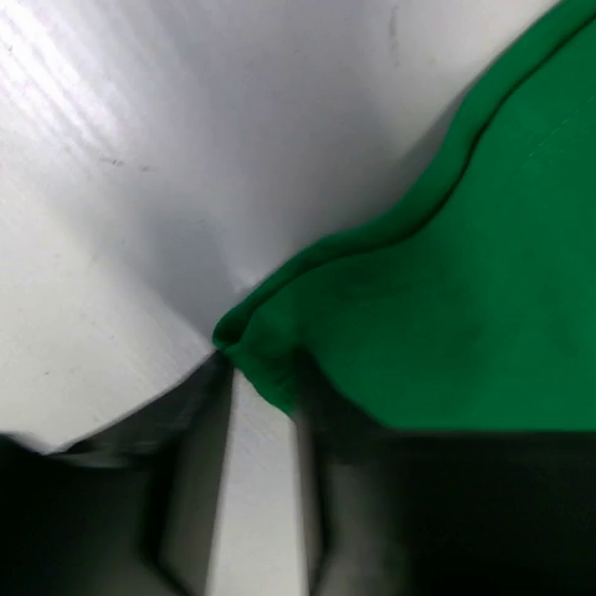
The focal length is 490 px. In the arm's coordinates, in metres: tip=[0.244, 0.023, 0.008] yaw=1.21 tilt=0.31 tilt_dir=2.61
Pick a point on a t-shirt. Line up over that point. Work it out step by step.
T-shirt: pixel (504, 250)
Where the gripper would land: (260, 357)
Offset right in the picture ≈ 0.066 m
Offset up in the picture ≈ 0.037 m
Picture right, in the arm's axes = (cos(yaw), sin(yaw)) = (cos(1.21), sin(1.21)) = (0.353, 0.936)
Picture up, in the arm's axes = (-sin(yaw), cos(yaw)) = (-0.936, 0.353)
Move = offset right · picture right + offset up · picture up = 0.066 · (0.353, 0.936) + 0.037 · (-0.936, 0.353) = (-0.011, 0.075) m
New position = tip + move = (0.244, 0.023) + (-0.011, 0.075) = (0.233, 0.098) m
Length of the move = √((-0.011)² + 0.075²) = 0.076 m
Lined up before moving (within 0.02 m)? 0.076 ≥ 0.02, so no
